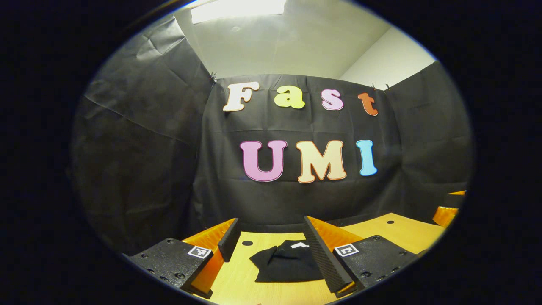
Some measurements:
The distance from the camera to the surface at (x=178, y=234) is 48.0 cm.
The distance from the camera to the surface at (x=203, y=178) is 82.5 cm.
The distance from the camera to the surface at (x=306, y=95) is 91.6 cm.
